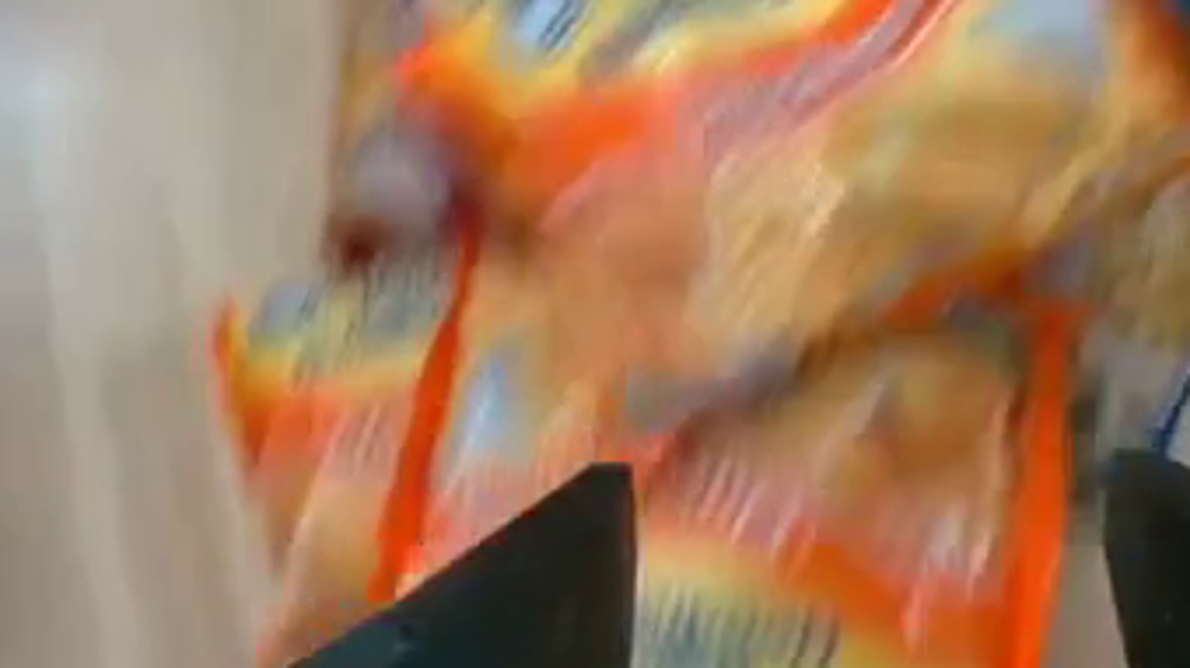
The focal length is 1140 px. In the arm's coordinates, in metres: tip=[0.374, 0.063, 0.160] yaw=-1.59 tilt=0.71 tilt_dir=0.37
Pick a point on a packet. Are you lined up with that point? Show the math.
Packet: pixel (848, 568)
Going straight down, the gripper lands at: (1001, 603)
Gap right in the picture ≈ -0.027 m
Gap up in the picture ≈ 0.006 m
Picture right, in the arm's axes = (cos(yaw), sin(yaw)) = (cos(-1.59), sin(-1.59)) = (-0.019, -1.000)
Picture up, in the arm's axes = (-sin(yaw), cos(yaw)) = (1.000, -0.019)
Move = gap right × picture right + gap up × picture up = -0.027 × (-0.019, -1.000) + 0.006 × (1.000, -0.019) = (0.007, 0.027) m
Target = tip + move = (0.374, 0.063) + (0.007, 0.027) = (0.381, 0.090) m
Distance to move = √(0.007² + 0.027²) = 0.028 m
Lined up (within 0.02 m)? 0.028 ≥ 0.02, so no
